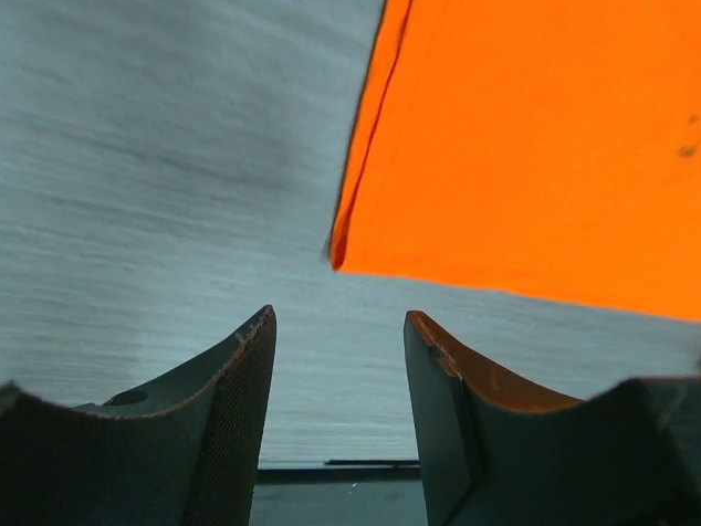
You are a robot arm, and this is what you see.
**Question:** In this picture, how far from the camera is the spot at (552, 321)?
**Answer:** 29.1 cm

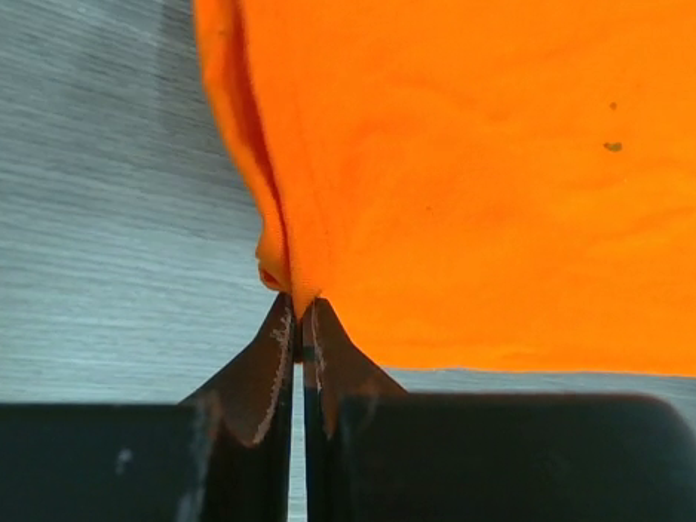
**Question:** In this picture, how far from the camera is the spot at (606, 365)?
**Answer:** 33.7 cm

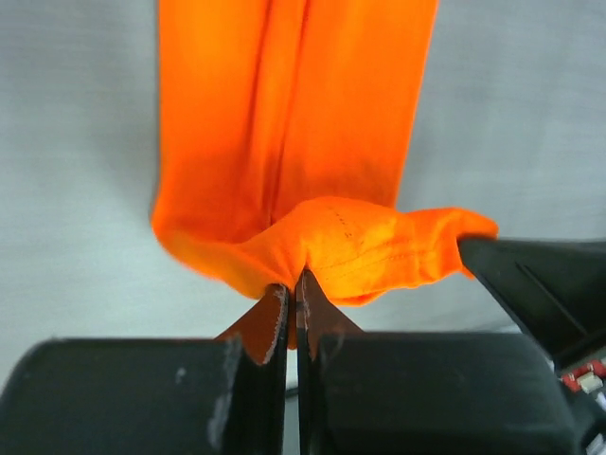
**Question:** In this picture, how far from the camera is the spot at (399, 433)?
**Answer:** 2.9 cm

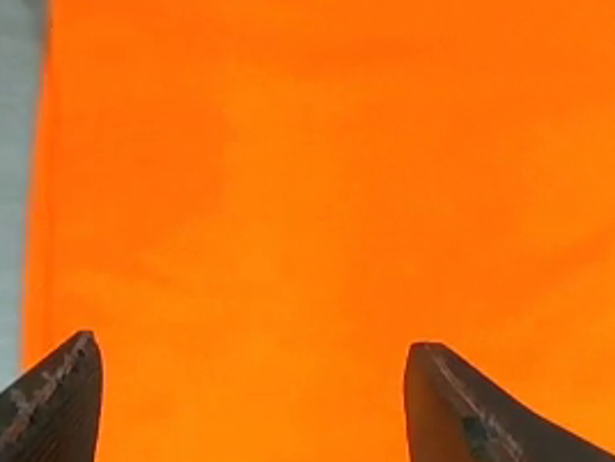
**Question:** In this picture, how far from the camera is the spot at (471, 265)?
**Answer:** 34.9 cm

